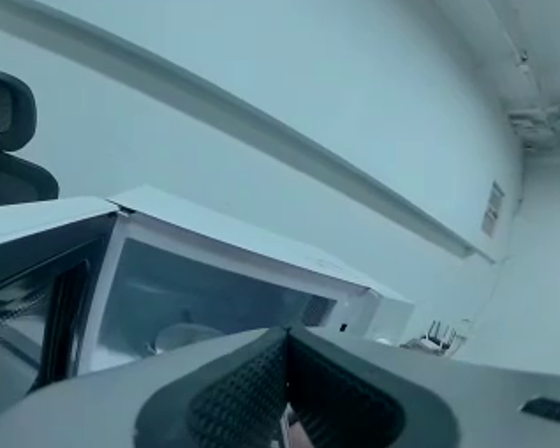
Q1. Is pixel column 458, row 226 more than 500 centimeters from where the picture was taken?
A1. no

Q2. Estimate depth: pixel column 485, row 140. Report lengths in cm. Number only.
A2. 210.6

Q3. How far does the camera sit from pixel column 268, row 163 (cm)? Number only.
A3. 145.0

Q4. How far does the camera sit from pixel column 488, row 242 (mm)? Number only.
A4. 2479

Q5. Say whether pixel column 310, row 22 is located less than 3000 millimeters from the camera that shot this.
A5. yes

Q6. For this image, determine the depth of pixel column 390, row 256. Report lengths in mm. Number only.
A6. 2011

